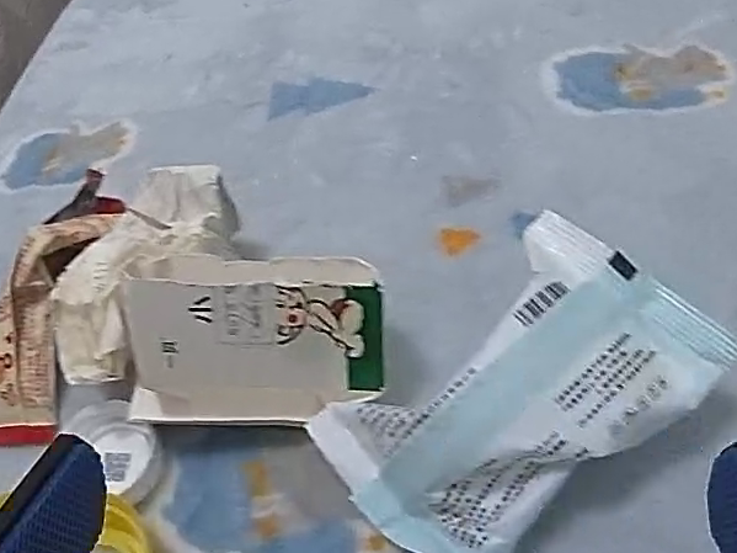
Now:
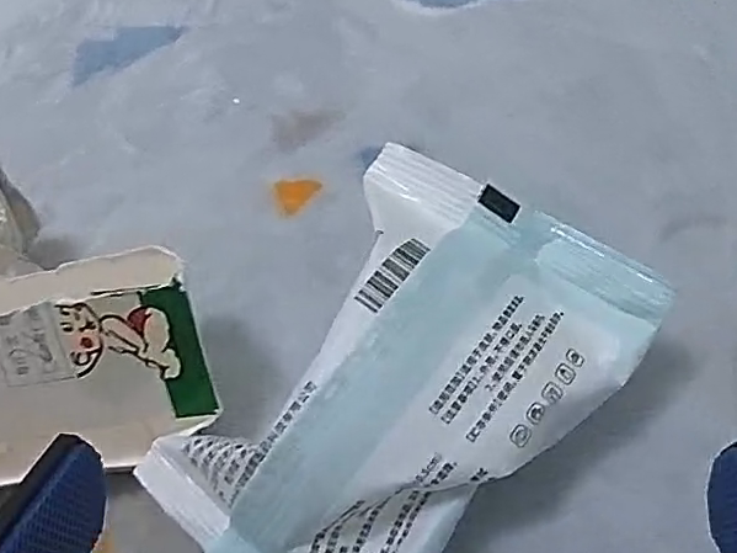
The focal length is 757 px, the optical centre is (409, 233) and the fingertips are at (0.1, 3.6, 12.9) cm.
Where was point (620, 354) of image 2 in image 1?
[695, 386]
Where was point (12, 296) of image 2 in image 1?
[232, 273]
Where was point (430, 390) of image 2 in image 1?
[557, 387]
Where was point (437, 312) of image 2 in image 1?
[568, 334]
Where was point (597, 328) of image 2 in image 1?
[680, 366]
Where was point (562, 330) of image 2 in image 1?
[655, 363]
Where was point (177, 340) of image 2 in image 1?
[366, 328]
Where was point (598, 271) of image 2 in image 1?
[687, 326]
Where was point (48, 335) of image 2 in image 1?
[263, 307]
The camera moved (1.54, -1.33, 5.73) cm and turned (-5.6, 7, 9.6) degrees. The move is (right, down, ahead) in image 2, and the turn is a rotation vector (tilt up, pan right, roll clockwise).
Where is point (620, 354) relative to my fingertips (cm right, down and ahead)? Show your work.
In image 1: (695, 386)
Lens distortion: significant, but it mostly cancels in the depth
With the camera's turn undone = (695, 386) rotated by (5.6, -7, -9.6) degrees = (605, 267)
Parallax in y = 267 - 354 = -87 px
Pixels from centre = 267 - 233 = 34 px
Depth = (focal length * move down - pixels from centre * move ahead) / parallax = (757 * (-1.33) - 34 * 5.73) / (-87) = (-1006.81 - 194.82) / (-87) = -1201.63 / (-87) = 13.8 cm
Right of the camera: about 4.0 cm
Down from the camera: about 2.3 cm
Offset = (right, down, depth) - fingertips = (4.0, 2.3, 13.8) - (0.1, 3.6, 12.9) = (3.9, -1.3, 0.9) cm
Between the fingers? maybe
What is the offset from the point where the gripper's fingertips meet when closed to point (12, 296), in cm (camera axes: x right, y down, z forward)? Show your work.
In image 1: (232, 273)
Lens distortion: too large to triangulate
Depth: about 16.2 cm
Right of the camera: about -9.4 cm
Down from the camera: about 1.5 cm
Offset = (right, down, depth) - fingertips = (-9.4, 1.5, 16.2) - (0.1, 3.6, 12.9) = (-9.5, -2.1, 3.3) cm
Between the fingers? no
